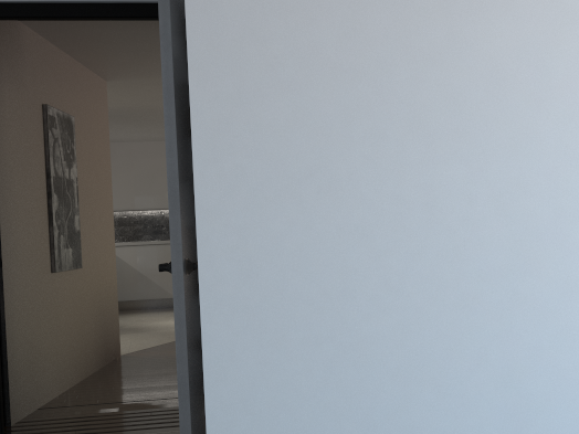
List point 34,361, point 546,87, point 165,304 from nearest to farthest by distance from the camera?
point 546,87 < point 34,361 < point 165,304

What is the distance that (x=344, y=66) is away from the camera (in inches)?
111

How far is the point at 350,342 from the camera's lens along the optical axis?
2.81 m

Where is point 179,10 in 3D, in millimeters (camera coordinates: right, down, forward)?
(-400, -761, 3656)

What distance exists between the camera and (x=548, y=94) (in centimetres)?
280

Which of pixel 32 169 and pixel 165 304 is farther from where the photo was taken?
pixel 165 304

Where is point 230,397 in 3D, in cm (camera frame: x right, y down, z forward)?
(-17, 52, 281)

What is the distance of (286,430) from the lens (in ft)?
9.22

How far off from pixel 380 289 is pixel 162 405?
12.1 ft

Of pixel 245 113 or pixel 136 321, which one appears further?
pixel 136 321

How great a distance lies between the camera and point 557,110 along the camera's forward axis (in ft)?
9.19

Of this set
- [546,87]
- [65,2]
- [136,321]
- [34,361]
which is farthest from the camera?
[136,321]

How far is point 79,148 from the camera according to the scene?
7.85 m

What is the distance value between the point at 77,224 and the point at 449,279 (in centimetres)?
518

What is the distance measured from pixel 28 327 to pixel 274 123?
391 centimetres

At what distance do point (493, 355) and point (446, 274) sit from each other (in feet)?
0.90

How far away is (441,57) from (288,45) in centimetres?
44

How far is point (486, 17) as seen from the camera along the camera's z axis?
2.81 metres

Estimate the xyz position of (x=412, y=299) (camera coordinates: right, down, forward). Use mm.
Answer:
(359, 241, 2805)

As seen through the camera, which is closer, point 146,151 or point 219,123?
point 219,123

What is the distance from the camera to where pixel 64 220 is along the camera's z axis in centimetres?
717

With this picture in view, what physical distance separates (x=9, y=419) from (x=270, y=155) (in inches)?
144

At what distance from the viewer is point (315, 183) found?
2.82 metres
